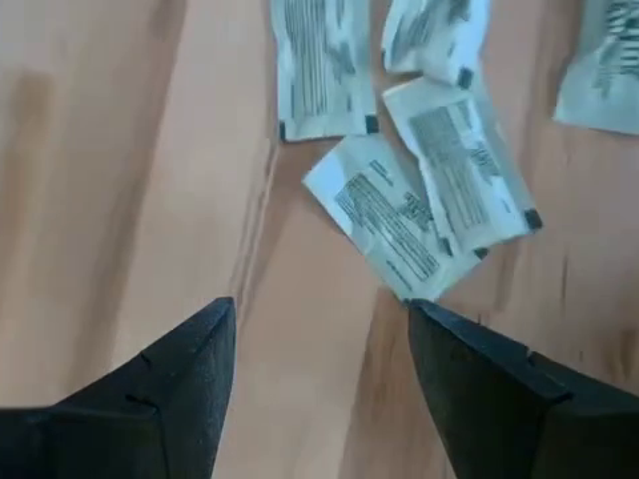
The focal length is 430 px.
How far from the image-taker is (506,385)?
0.07 m

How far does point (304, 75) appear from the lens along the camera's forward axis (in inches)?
6.05

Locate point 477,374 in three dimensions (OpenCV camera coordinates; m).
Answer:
(0.027, 0.023, 0.077)

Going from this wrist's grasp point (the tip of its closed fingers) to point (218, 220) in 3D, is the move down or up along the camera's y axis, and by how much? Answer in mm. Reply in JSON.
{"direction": "up", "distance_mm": 26}

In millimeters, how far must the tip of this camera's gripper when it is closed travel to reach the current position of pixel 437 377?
30

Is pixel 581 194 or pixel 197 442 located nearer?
pixel 197 442

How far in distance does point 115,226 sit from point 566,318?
161 millimetres

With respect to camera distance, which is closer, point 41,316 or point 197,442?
point 197,442

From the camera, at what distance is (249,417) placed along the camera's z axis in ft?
0.50

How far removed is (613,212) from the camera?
0.15m

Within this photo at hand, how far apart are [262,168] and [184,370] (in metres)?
0.10

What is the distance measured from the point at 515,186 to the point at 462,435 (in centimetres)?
9.7

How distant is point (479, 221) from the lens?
151 millimetres

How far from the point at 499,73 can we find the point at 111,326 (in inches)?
6.49

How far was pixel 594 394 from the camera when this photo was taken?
0.06m

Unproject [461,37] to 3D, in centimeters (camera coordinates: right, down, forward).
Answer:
(4.8, -7.0, 15.3)

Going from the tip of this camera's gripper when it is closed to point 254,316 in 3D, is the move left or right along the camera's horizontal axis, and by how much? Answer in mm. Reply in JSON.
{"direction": "left", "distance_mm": 25}

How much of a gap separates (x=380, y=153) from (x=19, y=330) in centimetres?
14.6

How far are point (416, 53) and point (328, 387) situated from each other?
4.73 inches

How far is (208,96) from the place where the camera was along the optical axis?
15.5 centimetres

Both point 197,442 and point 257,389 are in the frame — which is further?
point 257,389

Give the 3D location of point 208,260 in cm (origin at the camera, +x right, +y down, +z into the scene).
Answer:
(-4.0, 0.7, 15.3)

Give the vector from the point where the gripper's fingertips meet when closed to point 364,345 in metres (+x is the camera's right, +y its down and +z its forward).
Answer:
(0.013, 0.018, 0.043)

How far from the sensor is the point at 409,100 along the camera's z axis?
15.4 centimetres

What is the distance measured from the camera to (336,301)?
15.3 cm
